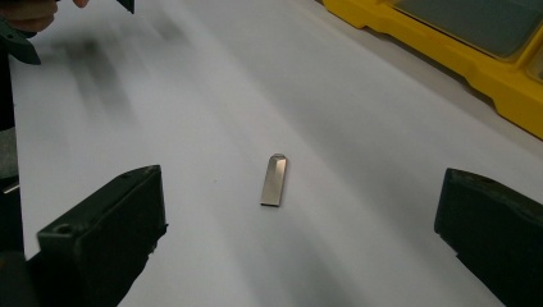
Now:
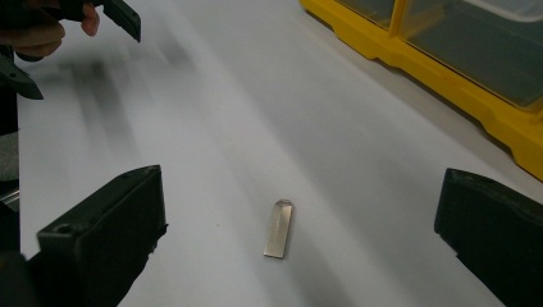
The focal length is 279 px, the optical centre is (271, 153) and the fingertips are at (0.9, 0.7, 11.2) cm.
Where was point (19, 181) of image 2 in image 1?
[18, 164]
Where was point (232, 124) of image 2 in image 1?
[227, 92]
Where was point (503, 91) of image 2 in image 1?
[485, 44]
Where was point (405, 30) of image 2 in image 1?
out of view
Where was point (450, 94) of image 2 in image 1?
[435, 53]
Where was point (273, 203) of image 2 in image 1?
[268, 158]
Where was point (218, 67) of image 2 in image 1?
[211, 41]
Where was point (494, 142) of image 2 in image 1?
[477, 96]
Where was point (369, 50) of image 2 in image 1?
[358, 19]
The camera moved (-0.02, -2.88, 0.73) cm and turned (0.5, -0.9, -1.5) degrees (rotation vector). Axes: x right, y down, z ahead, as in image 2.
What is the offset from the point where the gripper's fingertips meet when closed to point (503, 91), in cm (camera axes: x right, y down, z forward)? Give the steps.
Same point in image 1: (485, 44)
Lens distortion: small
Corrected for the turn = (485, 44) rotated by (-0.5, 0.9, 1.5) degrees = (494, 51)
Shift in y = 51 - 91 = -40 px
Pixels from centre = 51 - 153 = -102 px
Depth = (focal length * move down - pixels from centre * move ahead) / shift = (279 * (-2.88) - (-102) * 0.73) / (-40) = (-803.52 - (-74.46)) / (-40) = -729.06 / (-40) = 18.2 cm
Right of the camera ≈ 15.3 cm
Down from the camera ≈ -4.1 cm
From the fingertips = (right, down, depth) - fingertips = (15.3, -4.1, 18.2) - (0.9, 0.7, 11.2) = (14.4, -4.8, 7.0) cm
Is that point where the fingertips would close? no
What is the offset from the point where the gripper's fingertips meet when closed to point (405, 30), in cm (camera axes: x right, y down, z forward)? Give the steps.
Same point in image 1: out of view, so can't triangulate
Depth by eye ≈ 22.9 cm
Right of the camera = (x - centre x) * depth / focal length = (405 - 271) * 22.9 / 279 = 11.0 cm
Down from the camera = (y - centre y) * depth / focal length = (30 - 153) * 22.9 / 279 = -10.1 cm
From the fingertips = (right, down, depth) - fingertips = (11.0, -10.1, 22.9) - (0.9, 0.7, 11.2) = (10.1, -10.8, 11.7) cm
Is that point where the fingertips would close? no
